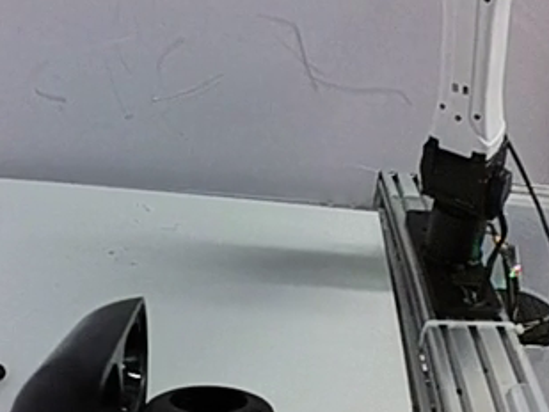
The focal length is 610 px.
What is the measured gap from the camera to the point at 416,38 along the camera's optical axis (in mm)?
717

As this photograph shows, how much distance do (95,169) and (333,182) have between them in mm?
325

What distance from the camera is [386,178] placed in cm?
79.0

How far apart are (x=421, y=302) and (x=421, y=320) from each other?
2.4 cm

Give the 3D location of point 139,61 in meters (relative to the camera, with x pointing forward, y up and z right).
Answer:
(0.739, 0.184, -0.168)

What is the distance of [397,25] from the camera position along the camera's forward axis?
711 mm

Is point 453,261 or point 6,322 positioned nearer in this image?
point 6,322

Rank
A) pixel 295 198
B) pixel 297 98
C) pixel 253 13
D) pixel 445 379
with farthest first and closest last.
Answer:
pixel 295 198, pixel 297 98, pixel 253 13, pixel 445 379

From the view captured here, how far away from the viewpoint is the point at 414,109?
2.486ft

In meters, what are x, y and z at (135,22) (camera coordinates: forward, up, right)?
(0.716, 0.230, -0.169)

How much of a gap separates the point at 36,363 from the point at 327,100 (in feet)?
1.557

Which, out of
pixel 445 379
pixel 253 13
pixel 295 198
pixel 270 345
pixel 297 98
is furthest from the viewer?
pixel 295 198

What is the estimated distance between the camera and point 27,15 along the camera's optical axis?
0.711m

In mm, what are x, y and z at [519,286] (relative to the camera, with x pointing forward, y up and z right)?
(595, -82, 257)

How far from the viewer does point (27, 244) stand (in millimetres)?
634

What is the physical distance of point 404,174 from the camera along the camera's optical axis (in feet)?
2.618

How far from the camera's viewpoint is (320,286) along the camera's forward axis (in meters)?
0.607

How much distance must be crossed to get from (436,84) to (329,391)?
0.436 meters

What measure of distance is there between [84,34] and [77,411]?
28.60 inches

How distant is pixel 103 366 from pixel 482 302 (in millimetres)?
544

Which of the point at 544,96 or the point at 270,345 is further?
the point at 544,96

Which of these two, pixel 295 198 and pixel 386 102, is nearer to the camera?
pixel 386 102

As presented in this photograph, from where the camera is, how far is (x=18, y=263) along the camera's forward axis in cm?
59.7
